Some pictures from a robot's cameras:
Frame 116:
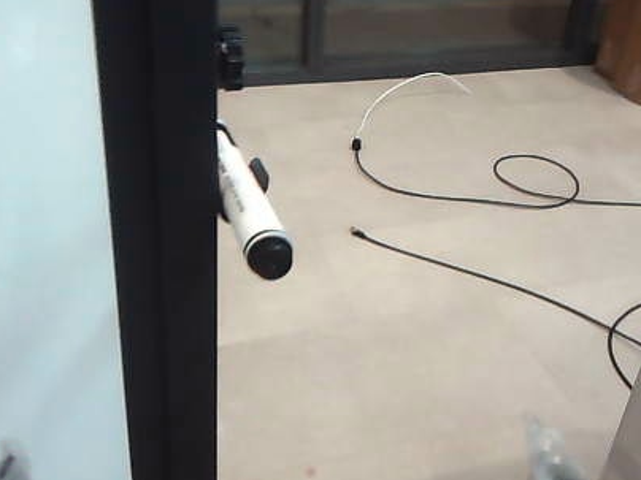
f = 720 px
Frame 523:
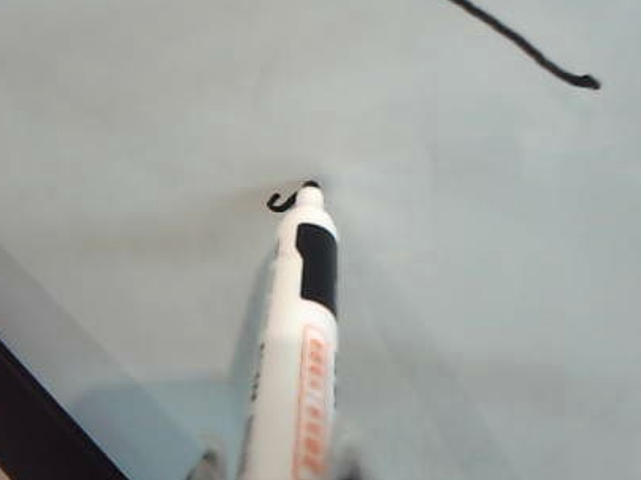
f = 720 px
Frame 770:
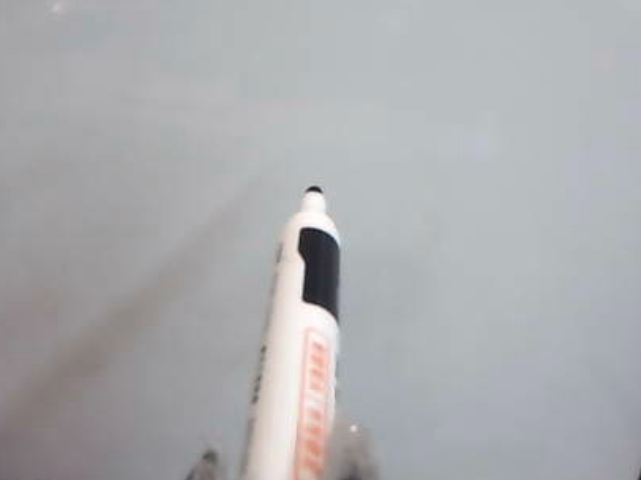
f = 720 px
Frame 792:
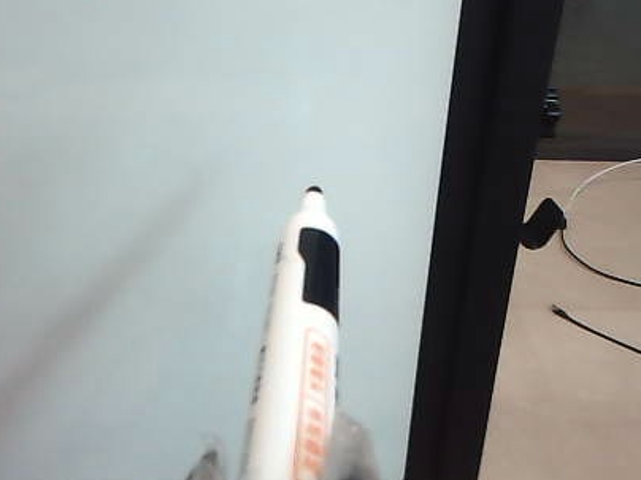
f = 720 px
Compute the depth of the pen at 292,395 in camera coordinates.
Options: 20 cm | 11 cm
11 cm

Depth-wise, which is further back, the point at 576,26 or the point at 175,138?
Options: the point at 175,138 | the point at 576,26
the point at 576,26

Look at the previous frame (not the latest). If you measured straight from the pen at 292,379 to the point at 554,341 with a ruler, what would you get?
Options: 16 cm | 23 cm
23 cm

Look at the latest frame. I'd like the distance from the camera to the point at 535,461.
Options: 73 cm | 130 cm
130 cm

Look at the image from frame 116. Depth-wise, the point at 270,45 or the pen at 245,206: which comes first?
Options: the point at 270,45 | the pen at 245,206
the pen at 245,206

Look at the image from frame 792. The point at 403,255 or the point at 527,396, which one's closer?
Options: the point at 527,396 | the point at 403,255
the point at 403,255

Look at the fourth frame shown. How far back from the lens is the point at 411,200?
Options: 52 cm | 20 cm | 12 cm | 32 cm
32 cm

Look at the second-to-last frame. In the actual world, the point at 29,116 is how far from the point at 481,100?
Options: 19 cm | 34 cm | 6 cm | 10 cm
19 cm

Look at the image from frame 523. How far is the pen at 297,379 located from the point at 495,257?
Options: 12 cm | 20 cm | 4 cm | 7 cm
7 cm

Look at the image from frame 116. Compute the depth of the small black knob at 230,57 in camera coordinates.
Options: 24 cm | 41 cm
24 cm

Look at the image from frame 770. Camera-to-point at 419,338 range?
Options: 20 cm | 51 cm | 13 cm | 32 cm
32 cm

